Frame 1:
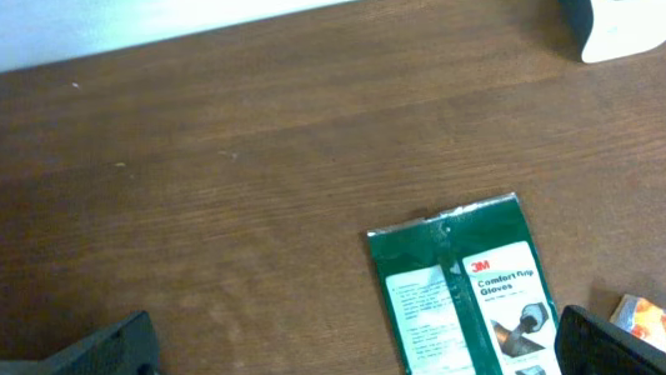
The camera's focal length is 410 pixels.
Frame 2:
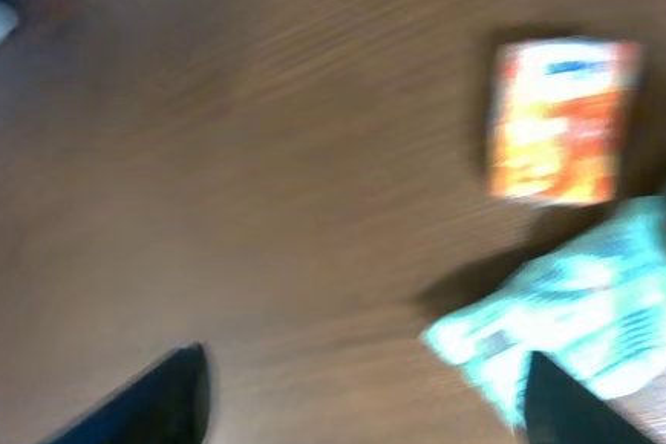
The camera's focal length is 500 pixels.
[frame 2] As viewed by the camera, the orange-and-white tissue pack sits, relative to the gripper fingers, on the right.
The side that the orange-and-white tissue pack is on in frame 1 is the right.
